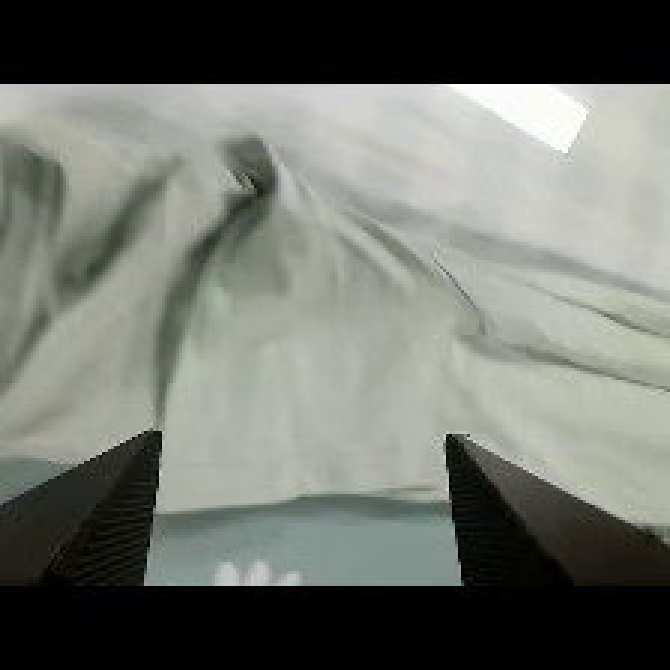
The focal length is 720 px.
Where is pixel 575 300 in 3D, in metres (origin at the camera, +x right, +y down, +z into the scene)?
(0.181, -0.032, 0.494)

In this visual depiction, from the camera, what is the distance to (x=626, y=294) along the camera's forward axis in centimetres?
52.1

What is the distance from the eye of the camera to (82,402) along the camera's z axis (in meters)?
0.33

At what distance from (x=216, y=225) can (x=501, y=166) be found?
0.20 m

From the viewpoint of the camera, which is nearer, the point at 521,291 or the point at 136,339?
the point at 136,339

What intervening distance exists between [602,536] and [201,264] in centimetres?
29.3

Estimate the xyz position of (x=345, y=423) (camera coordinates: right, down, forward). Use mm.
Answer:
(18, 42, 398)

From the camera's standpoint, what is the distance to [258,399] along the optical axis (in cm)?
37.1

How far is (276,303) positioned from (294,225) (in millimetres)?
43

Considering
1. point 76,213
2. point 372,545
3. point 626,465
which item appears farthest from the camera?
point 626,465

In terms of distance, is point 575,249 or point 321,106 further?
point 575,249

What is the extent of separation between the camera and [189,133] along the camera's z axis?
351mm

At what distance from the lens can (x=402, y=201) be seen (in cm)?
41.8

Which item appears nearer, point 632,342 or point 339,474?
point 339,474

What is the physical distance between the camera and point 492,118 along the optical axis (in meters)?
0.45

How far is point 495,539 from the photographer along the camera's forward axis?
0.322 feet

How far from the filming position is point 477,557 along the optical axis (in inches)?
4.17

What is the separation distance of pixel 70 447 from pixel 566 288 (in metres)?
0.34

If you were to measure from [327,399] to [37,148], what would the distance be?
7.47 inches

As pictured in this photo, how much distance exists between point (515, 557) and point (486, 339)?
0.37 m

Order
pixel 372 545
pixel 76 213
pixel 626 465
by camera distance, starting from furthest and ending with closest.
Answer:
1. pixel 626 465
2. pixel 372 545
3. pixel 76 213

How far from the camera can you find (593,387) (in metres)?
0.50

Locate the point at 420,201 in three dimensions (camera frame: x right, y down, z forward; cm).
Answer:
(6.4, -8.6, 42.4)
